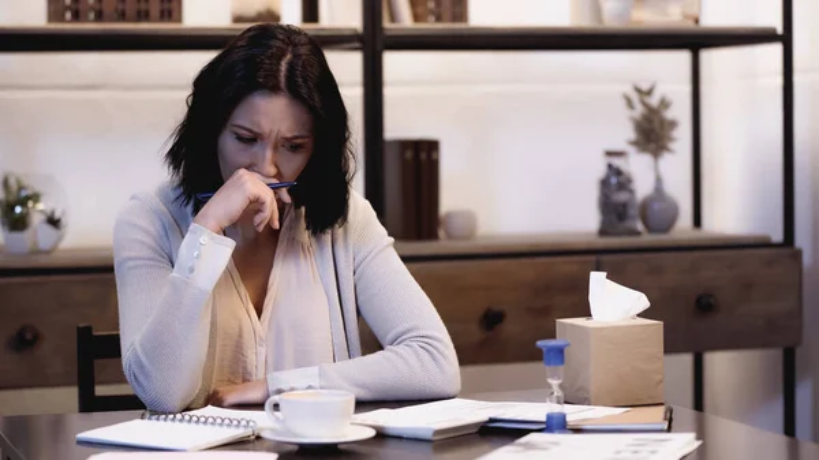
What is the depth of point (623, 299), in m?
1.599
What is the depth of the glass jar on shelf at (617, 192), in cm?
325.4
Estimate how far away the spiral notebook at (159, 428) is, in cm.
142.0
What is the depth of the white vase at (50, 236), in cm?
291.6
